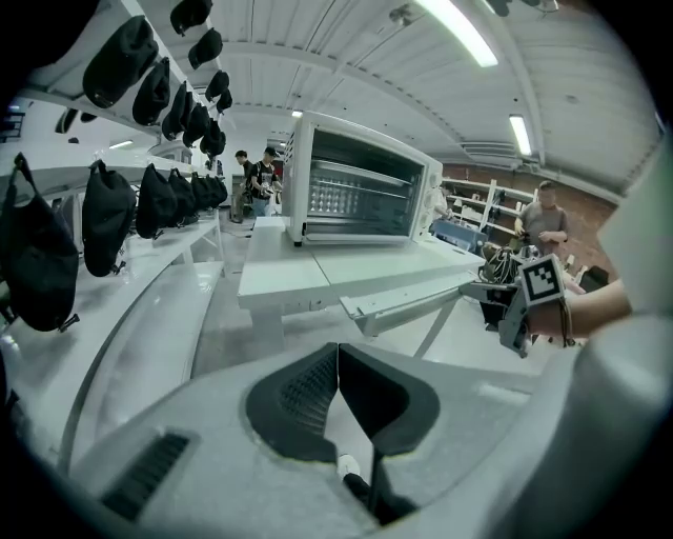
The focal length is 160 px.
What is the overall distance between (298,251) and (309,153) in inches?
7.68

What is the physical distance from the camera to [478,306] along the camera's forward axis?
1.522 m

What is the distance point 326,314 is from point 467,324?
1.360 meters

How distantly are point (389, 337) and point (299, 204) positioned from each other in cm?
112.1

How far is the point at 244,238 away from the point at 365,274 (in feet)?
10.114

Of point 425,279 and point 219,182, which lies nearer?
point 425,279

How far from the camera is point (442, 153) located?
3.611 meters

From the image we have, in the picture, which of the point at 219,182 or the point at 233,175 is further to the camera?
the point at 233,175

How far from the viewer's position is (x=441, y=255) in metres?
0.436

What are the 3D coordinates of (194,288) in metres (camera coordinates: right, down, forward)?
(-1.192, 0.184, 1.064)

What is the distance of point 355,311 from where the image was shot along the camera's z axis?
0.633 feet

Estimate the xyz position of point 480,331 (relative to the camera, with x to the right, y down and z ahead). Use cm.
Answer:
(137.8, 61.7, 116.0)

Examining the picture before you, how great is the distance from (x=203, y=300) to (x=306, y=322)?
0.812 meters

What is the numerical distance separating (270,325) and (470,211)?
4.642 meters

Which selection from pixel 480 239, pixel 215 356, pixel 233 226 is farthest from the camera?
pixel 233 226

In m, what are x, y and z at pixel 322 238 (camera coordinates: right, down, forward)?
(-0.031, -0.062, 0.341)

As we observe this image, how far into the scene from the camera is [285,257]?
0.289 m

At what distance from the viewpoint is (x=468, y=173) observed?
10.171ft

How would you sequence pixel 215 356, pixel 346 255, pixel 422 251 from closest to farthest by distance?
pixel 346 255
pixel 422 251
pixel 215 356

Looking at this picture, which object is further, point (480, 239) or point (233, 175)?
point (233, 175)

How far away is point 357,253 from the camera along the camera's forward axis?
0.345 meters

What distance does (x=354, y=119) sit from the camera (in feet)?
10.237

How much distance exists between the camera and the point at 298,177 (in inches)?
10.79
